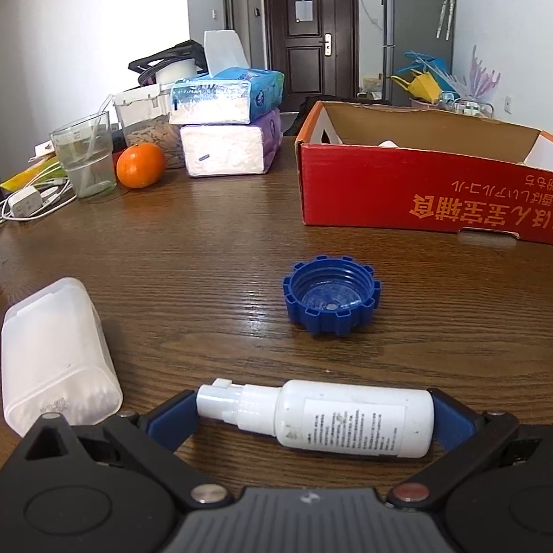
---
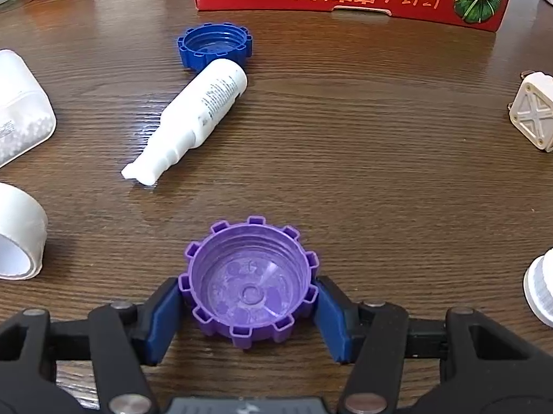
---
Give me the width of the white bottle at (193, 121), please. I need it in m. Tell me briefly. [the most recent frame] Best guess: 0.029 m.
